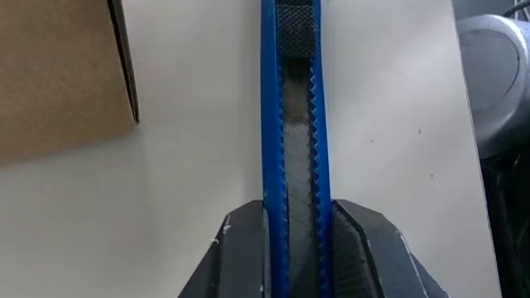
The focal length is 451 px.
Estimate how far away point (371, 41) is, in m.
0.126
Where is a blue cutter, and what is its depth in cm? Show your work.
Position in the image: (293, 129)
Edges: (262, 160), (327, 157)
Apparent size = sqrt((327 - 262)**2 + (160 - 157)**2) = 65 px
True size ~ 1.5 cm
Depth = focal length * true size / apparent size = 451 * 1.5 / 65 = 10.4 cm
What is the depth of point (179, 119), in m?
0.107
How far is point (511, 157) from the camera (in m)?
0.299
